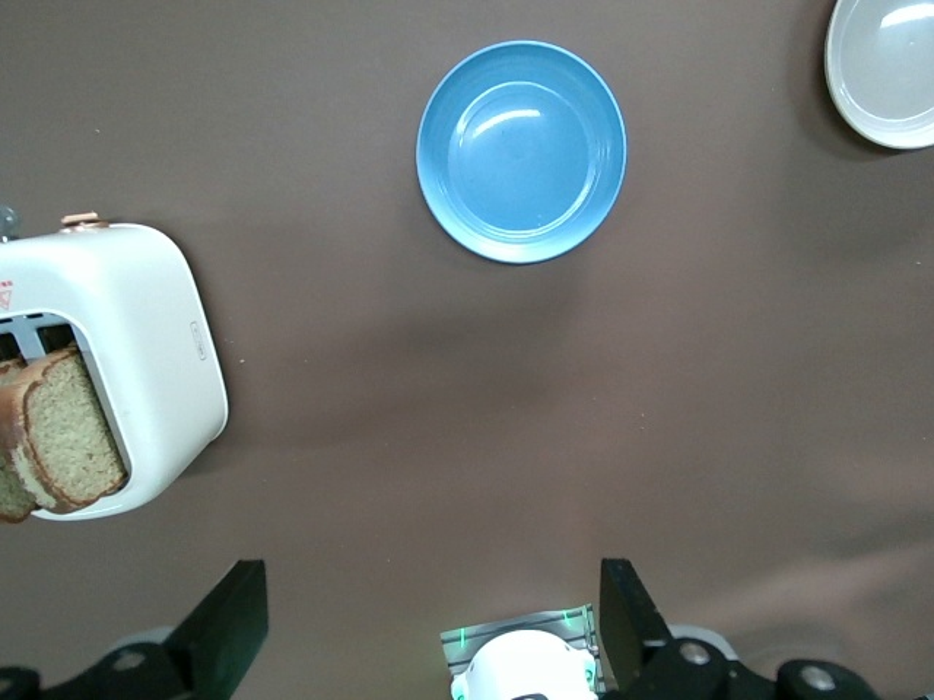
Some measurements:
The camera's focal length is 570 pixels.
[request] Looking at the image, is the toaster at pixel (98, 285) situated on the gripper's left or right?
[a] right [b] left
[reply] b
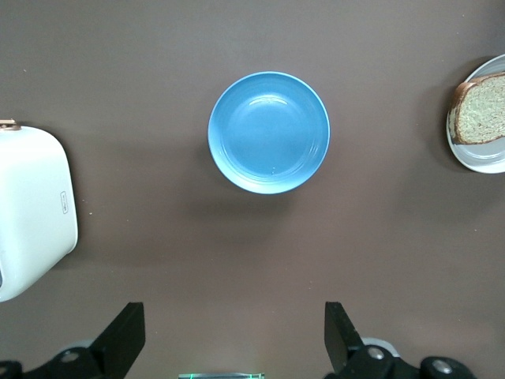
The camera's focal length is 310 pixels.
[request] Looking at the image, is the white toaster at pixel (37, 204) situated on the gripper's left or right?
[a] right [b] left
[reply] b
